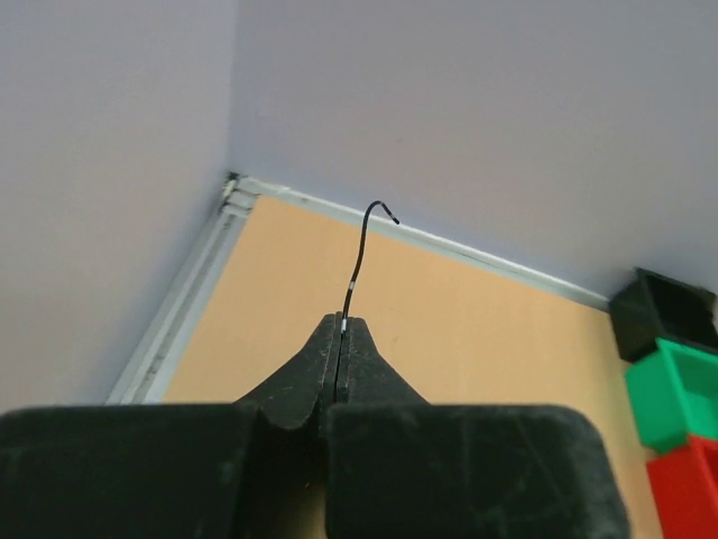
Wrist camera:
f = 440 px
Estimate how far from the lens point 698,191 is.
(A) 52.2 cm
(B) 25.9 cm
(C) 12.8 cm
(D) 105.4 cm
(A) 52.2 cm
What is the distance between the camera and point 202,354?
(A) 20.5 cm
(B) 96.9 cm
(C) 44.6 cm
(C) 44.6 cm
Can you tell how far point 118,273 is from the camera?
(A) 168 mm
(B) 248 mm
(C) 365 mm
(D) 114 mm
(C) 365 mm
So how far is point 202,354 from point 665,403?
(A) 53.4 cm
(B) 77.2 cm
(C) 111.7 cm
(A) 53.4 cm
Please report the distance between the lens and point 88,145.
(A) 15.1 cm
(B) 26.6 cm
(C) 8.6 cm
(B) 26.6 cm
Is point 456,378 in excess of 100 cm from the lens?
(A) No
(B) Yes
(A) No
